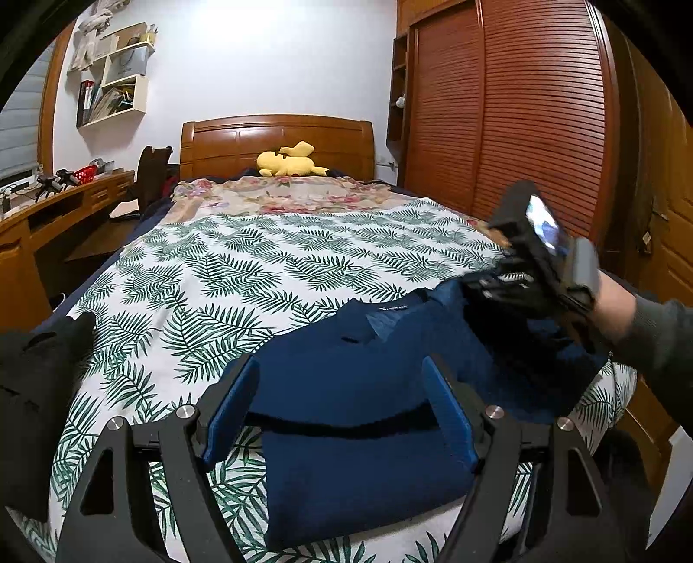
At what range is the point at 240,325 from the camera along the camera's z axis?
0.380 metres

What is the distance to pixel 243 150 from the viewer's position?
155.3 centimetres

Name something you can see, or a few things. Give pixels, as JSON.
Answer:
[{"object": "dark grey sleeve", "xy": [663, 338]}]

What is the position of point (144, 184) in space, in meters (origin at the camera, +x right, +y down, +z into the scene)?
(-0.894, -0.497, 0.914)

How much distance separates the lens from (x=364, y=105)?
1720 mm

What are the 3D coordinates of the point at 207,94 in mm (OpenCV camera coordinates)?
(-930, -1385, 1324)

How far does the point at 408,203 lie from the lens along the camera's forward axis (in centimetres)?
108.8

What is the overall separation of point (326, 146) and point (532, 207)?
189.3 cm

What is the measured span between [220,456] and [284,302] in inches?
15.39

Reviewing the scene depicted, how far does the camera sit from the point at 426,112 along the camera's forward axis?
132.3 centimetres

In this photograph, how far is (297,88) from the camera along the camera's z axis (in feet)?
4.986

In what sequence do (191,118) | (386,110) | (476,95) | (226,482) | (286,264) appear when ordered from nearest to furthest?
(226,482), (286,264), (476,95), (191,118), (386,110)

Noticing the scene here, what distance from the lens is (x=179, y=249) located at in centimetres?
61.7

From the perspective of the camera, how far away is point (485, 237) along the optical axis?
80.1cm

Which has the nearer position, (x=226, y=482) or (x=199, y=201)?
(x=226, y=482)

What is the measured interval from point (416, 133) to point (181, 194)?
146.4 cm

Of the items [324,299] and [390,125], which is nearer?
[324,299]

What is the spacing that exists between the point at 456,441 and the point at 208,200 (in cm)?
141.3
